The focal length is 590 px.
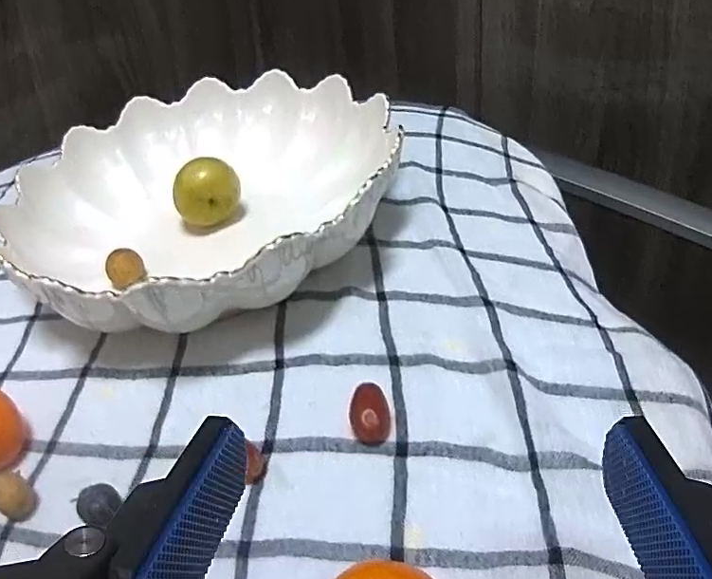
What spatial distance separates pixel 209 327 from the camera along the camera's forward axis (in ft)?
1.098

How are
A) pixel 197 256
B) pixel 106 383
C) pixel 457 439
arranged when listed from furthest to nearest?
pixel 197 256, pixel 106 383, pixel 457 439

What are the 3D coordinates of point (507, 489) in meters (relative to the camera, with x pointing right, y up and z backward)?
(0.061, -0.083, -0.226)

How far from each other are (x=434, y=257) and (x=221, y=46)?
570mm

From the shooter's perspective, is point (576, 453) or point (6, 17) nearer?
point (576, 453)

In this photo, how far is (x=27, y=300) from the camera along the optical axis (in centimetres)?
37.3

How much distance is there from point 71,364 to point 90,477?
0.295ft

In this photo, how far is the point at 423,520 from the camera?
0.222 m

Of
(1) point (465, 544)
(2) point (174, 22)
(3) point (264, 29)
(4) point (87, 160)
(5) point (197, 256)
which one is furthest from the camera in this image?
(3) point (264, 29)

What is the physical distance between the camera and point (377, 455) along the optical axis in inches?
9.93

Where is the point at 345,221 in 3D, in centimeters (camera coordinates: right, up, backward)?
(-0.6, 3.5, -30.2)

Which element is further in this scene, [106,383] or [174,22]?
[174,22]

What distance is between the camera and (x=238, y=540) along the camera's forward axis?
22.5cm

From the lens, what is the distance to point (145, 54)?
0.683 metres

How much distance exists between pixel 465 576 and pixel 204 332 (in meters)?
0.202

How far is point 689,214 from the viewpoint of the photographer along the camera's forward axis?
46.9cm

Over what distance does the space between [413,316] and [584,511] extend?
0.480 ft

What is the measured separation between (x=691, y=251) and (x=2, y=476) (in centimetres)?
55.4

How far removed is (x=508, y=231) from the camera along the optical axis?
368 millimetres

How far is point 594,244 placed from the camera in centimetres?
56.1

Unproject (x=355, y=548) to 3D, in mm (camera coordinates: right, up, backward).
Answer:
(-2, -102, -216)

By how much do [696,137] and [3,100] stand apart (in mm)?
728
